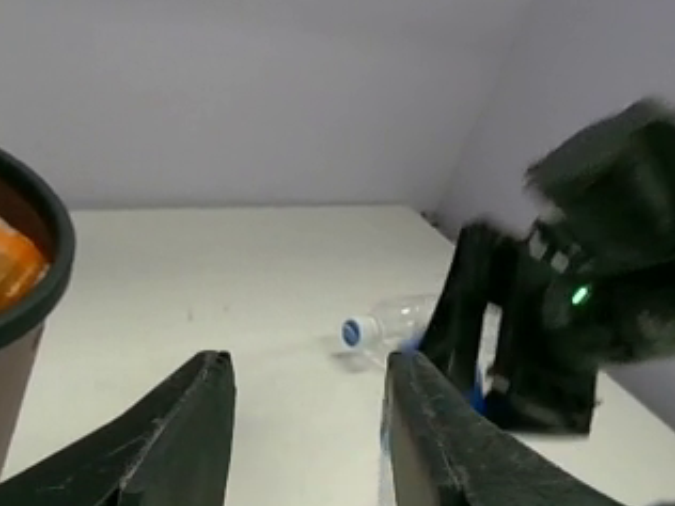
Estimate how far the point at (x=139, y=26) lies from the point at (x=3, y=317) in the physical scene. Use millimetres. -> about 558 mm
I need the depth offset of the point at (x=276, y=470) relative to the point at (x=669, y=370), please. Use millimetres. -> about -315 mm
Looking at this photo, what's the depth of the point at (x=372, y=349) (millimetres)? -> about 800 mm
